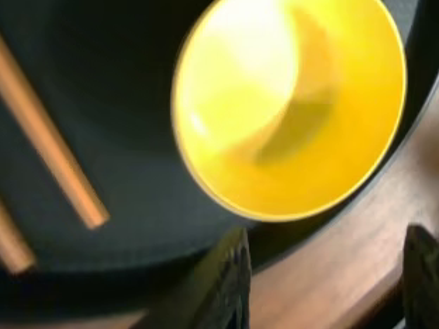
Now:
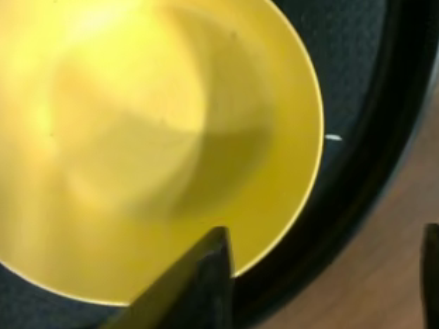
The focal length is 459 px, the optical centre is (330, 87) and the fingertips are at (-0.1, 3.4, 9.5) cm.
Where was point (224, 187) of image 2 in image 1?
[297, 143]
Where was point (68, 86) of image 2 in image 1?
[214, 53]
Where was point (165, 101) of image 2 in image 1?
[272, 73]
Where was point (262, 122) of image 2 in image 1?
[327, 100]
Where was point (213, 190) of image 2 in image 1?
[289, 144]
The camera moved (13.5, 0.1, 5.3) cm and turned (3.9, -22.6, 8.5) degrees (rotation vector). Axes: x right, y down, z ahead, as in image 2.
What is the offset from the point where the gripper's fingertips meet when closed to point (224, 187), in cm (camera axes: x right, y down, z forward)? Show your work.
Same point in image 1: (297, 143)
Lens distortion: small
With the camera's turn undone = (297, 143) rotated by (-3.9, 22.6, -8.5) degrees = (496, 170)
Shift in x = 496 - 224 = 272 px
Pixels from centre = 496 - 330 = 166 px
Depth = (focal length * move right - pixels from centre * move ahead) / shift = (459 * 13.5 - 166 * 5.3) / 272 = (6196.5 - 879.8) / 272 = 5316.7 / 272 = 19.5 cm
Right of the camera = (x - centre x) * depth / focal length = (224 - 330) * 19.5 / 459 = -4.5 cm
Down from the camera = (y - centre y) * depth / focal length = (187 - 87) * 19.5 / 459 = 4.2 cm
Offset = (right, down, depth) - fingertips = (-4.5, 4.2, 19.5) - (-0.1, 3.4, 9.5) = (-4.4, 0.8, 10.0) cm
Between the fingers? no
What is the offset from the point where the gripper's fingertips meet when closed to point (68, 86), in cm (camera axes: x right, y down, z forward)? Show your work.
Same point in image 1: (214, 53)
Lens distortion: small
With the camera's turn undone = (214, 53) rotated by (-3.9, 22.6, -8.5) degrees = (396, 89)
Shift in x = 396 - 68 = 328 px
Pixels from centre = 396 - 330 = 66 px
Depth = (focal length * move right - pixels from centre * move ahead) / shift = (459 * 13.5 - 66 * 5.3) / 328 = (6196.5 - 349.8) / 328 = 5846.7 / 328 = 17.8 cm
Right of the camera ≈ -10.3 cm
Down from the camera ≈ -0.1 cm
Offset = (right, down, depth) - fingertips = (-10.3, -0.1, 17.8) - (-0.1, 3.4, 9.5) = (-10.2, -3.5, 8.3) cm
Between the fingers? no
